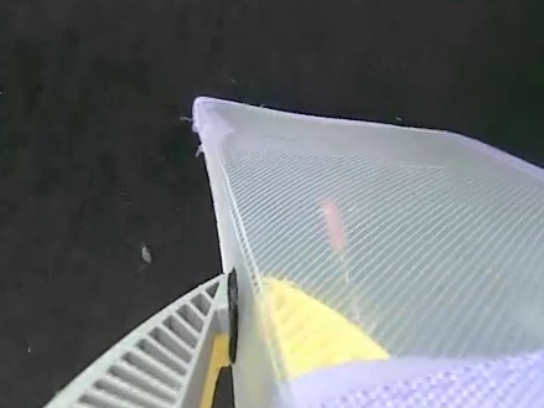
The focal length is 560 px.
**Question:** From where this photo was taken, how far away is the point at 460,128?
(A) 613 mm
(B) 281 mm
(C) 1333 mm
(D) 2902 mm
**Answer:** B

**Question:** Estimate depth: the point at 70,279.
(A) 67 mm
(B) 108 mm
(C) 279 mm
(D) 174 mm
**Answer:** C

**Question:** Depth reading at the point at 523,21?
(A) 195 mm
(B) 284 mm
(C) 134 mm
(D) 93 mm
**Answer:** B

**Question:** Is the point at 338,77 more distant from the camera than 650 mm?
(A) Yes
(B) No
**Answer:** B

